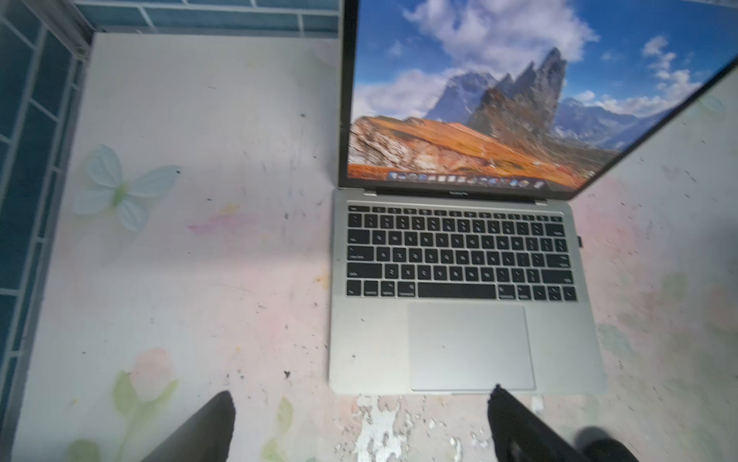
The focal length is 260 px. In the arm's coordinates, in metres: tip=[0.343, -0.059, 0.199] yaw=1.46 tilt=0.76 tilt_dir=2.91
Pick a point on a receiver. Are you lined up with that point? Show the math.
Receiver: at (580, 240)
Going straight down, the gripper lands at: (341, 351)
Error right in the image ≈ 0.308 m
Error up in the image ≈ 0.123 m
Image right, in the arm's axes = (cos(yaw), sin(yaw)) = (cos(1.46), sin(1.46)) = (0.111, 0.994)
Image up, in the arm's axes = (-sin(yaw), cos(yaw)) = (-0.994, 0.111)
Move = error right × image right + error up × image up = 0.308 × (0.111, 0.994) + 0.123 × (-0.994, 0.111) = (-0.088, 0.320) m
Target = tip + move = (0.343, -0.059) + (-0.088, 0.320) = (0.255, 0.261) m
Length of the move = √((-0.088)² + 0.320²) = 0.332 m
Lined up (within 0.02 m)? 0.332 ≥ 0.02, so no
